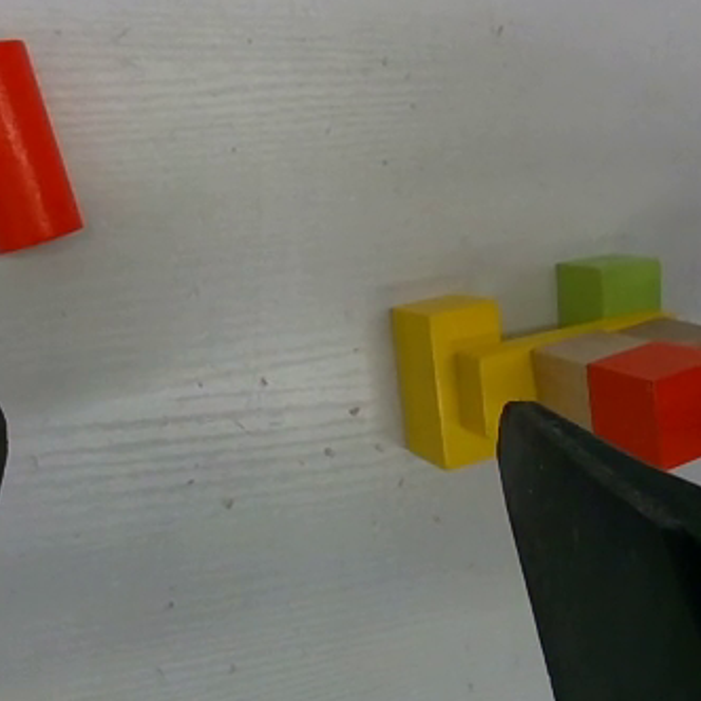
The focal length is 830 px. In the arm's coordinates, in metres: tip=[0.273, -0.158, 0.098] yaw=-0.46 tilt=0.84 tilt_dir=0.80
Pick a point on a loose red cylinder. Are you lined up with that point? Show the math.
Loose red cylinder: pixel (7, 146)
Going straight down, the gripper lands at: (145, 386)
Gap right in the image ≈ -0.038 m
Gap up in the image ≈ 0.066 m
Image right, in the arm's axes = (cos(yaw), sin(yaw)) = (cos(-0.46), sin(-0.46)) = (0.896, -0.444)
Image up, in the arm's axes = (-sin(yaw), cos(yaw)) = (0.444, 0.896)
Move = gap right * image right + gap up * image up = -0.038 * (0.896, -0.444) + 0.066 * (0.444, 0.896) = (-0.005, 0.076) m
Goal = tip + move = (0.273, -0.158) + (-0.005, 0.076) = (0.268, -0.082) m
Distance to move = sqrt((-0.005)^2 + 0.076^2) = 0.076 m
Lined up (within 0.02 m)? 0.076 >= 0.02, so no
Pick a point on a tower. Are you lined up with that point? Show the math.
Tower: pixel (594, 381)
Going straight down, the gripper lands at: (145, 386)
Gap right in the image ≈ 0.111 m
Gap up in the image ≈ 0.006 m
Image right, in the arm's axes = (cos(yaw), sin(yaw)) = (cos(-0.46), sin(-0.46)) = (0.896, -0.444)
Image up, in the arm's axes = (-sin(yaw), cos(yaw)) = (0.444, 0.896)
Move = gap right * image right + gap up * image up = 0.111 * (0.896, -0.444) + 0.006 * (0.444, 0.896) = (0.102, -0.044) m
Goal = tip + move = (0.273, -0.158) + (0.102, -0.044) = (0.375, -0.202) m
Distance to move = sqrt(0.102^2 + (-0.044)^2) = 0.111 m
Lined up (within 0.02 m)? 0.111 >= 0.02, so no
